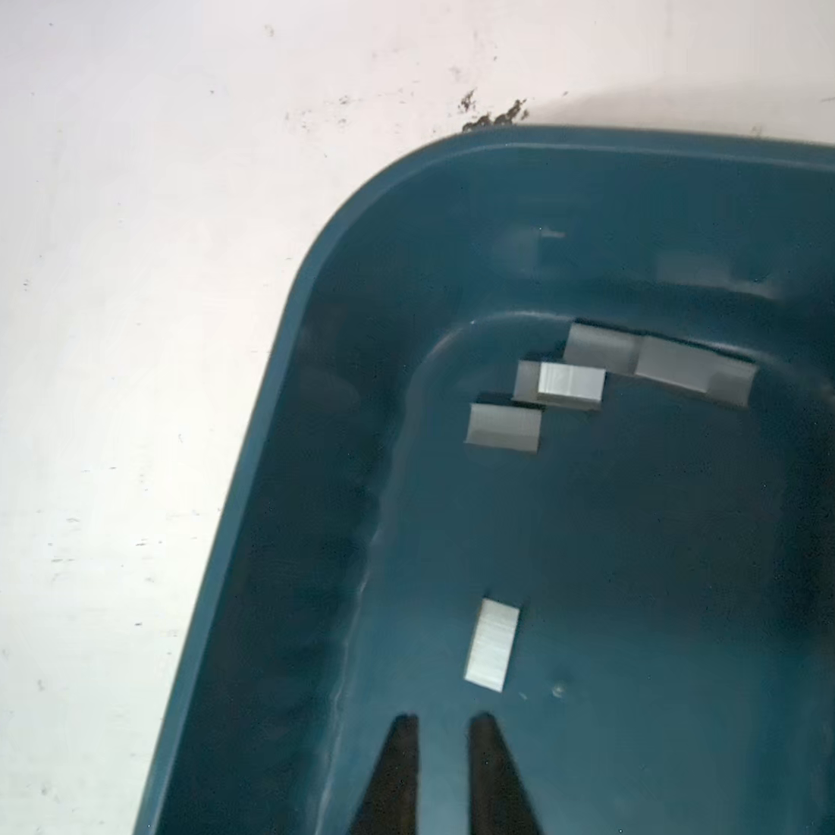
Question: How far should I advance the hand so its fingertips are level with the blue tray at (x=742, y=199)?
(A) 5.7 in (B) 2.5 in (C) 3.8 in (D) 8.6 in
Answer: (B) 2.5 in

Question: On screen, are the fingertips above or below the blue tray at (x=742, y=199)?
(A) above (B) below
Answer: (B) below

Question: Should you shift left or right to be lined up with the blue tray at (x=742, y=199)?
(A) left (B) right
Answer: (B) right

